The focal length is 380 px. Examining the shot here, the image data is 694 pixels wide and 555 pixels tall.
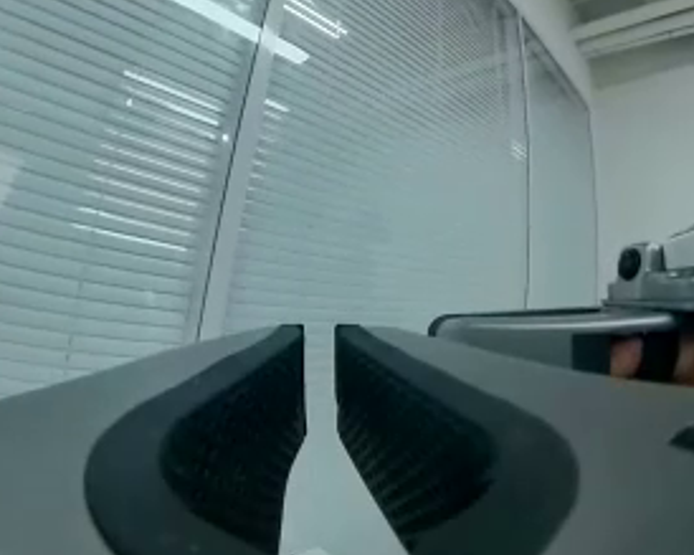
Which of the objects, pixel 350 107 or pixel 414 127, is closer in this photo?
pixel 350 107

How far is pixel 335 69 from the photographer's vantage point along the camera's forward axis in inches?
25.77

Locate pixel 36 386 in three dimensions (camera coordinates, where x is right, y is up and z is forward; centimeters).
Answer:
(-36.2, -15.9, 39.9)

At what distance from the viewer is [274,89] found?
0.567 meters

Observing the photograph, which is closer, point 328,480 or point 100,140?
point 100,140

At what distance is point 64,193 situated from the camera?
1.274 ft

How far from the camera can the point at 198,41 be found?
0.467m

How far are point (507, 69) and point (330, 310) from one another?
1.086 meters

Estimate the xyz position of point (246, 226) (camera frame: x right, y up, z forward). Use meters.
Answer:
(-0.150, 0.072, 0.564)

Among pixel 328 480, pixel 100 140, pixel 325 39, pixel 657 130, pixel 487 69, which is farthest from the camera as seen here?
pixel 657 130

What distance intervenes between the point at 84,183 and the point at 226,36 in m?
0.317

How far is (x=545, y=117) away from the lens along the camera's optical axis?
55.48 inches

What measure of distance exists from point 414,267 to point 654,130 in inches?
79.43

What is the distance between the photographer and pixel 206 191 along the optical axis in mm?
519

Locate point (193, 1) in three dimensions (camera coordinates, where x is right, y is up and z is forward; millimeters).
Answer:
(-235, 408, 446)

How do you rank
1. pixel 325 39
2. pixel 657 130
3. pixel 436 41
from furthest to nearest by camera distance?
pixel 657 130, pixel 436 41, pixel 325 39

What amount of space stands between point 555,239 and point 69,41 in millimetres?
1621

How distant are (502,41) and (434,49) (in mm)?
498

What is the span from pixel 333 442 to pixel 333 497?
0.399ft

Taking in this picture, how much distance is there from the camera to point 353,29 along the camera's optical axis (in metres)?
0.677

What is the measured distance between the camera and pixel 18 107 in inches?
12.84

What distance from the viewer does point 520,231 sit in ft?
3.964

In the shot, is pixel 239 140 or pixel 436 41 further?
pixel 436 41
